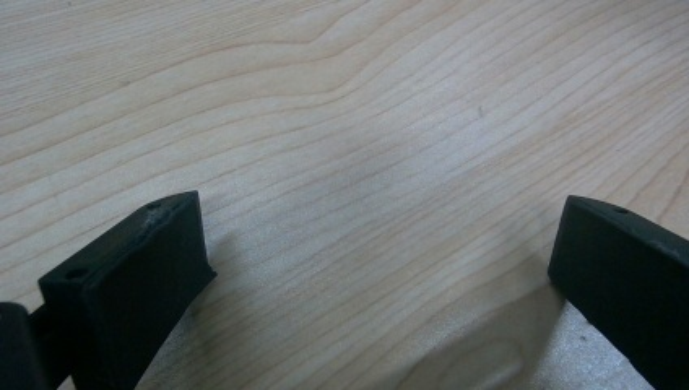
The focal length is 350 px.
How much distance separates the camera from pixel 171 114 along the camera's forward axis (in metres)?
0.118

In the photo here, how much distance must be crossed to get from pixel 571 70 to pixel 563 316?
8.8 cm

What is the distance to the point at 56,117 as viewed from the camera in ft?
0.384

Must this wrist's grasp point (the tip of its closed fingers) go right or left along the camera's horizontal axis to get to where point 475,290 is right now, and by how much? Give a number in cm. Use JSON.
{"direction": "right", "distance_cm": 2.5}

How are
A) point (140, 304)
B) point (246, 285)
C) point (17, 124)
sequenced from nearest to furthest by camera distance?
point (140, 304)
point (246, 285)
point (17, 124)

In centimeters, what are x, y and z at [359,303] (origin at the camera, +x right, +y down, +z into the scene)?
(0.4, 2.8, 9.2)

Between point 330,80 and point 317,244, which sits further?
point 330,80

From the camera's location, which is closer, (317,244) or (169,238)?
(169,238)

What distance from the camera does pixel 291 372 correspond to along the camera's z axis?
8.6 cm

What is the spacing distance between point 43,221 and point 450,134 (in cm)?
12.6

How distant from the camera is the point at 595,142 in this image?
0.113 meters

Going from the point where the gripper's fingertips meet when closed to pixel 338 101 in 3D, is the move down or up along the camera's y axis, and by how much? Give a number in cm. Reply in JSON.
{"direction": "up", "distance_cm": 3.9}

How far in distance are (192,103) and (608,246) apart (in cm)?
12.2

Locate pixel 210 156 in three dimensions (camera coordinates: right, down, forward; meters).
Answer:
(-0.042, -0.012, 0.111)

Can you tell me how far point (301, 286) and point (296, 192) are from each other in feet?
0.092

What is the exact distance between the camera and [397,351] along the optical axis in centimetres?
8.8

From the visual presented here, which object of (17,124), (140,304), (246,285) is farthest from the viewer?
(17,124)

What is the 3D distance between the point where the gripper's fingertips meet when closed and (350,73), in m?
0.052

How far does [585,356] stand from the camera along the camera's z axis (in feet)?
0.285

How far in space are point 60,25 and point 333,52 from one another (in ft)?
0.350

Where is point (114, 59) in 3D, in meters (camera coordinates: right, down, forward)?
(-0.084, -0.050, 0.128)

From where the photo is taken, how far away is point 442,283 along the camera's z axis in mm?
94

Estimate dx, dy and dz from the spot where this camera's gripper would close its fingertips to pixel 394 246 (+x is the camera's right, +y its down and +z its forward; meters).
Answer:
(0.004, 0.007, -0.015)

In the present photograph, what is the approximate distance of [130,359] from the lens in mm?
62

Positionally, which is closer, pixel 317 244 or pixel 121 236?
pixel 121 236

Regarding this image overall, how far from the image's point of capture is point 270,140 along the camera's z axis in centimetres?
11.3
